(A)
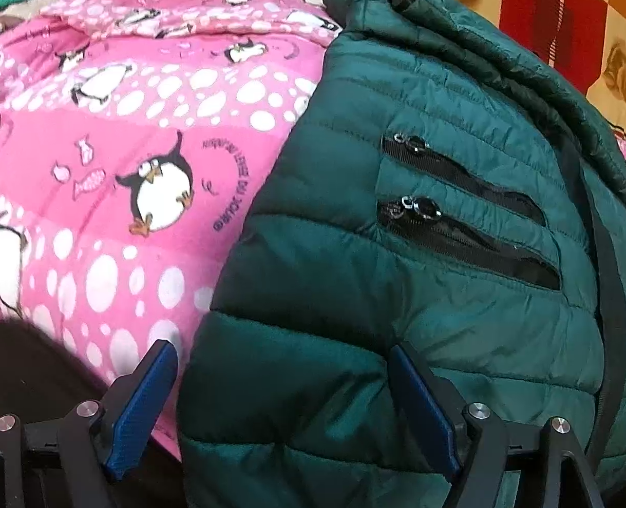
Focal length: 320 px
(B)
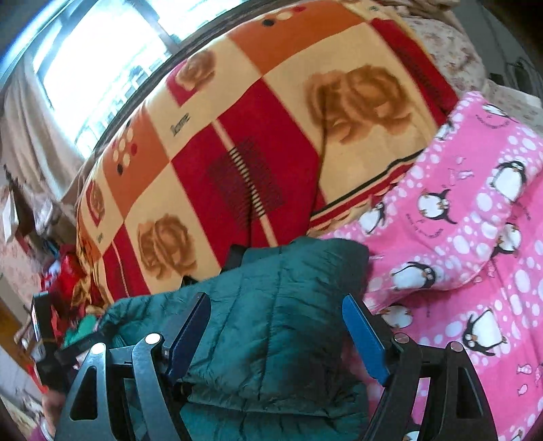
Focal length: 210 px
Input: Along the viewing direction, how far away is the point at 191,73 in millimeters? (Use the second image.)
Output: Approximately 326 mm.
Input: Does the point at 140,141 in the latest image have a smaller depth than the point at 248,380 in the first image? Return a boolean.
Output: False
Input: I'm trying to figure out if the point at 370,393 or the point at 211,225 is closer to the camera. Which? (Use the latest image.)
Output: The point at 370,393.
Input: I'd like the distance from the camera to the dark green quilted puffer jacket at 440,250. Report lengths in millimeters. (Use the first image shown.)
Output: Approximately 125 mm.
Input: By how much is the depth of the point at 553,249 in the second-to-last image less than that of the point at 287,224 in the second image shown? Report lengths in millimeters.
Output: 201 mm.
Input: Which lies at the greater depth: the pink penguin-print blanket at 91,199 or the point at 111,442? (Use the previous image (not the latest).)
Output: The pink penguin-print blanket at 91,199.
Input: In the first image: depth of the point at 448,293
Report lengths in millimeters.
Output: Approximately 118 mm.
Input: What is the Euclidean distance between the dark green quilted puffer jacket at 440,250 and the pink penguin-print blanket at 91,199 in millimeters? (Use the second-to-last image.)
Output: Approximately 169 mm.
